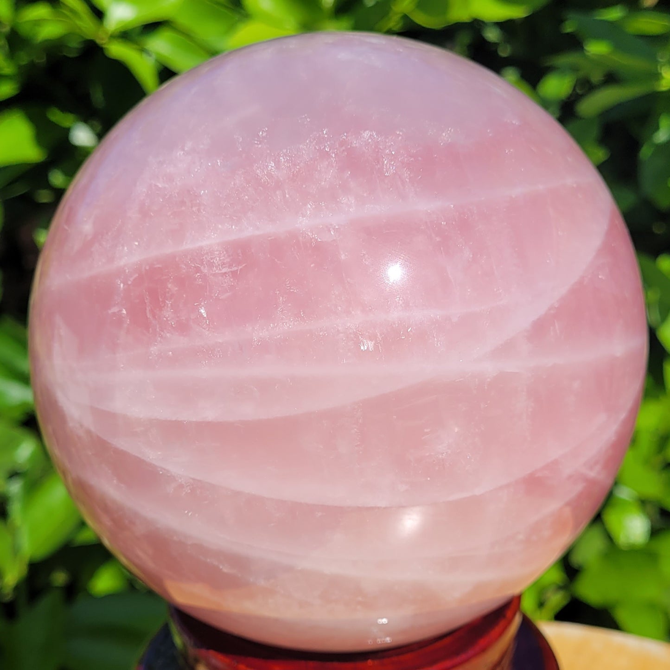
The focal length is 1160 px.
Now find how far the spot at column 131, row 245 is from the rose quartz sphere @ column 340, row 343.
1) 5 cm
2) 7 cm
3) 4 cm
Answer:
1)
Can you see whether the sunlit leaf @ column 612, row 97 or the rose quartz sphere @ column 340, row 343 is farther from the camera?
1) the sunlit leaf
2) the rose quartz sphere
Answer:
1)
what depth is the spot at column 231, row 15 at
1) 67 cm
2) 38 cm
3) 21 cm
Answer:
2)
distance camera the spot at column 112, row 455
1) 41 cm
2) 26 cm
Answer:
2)
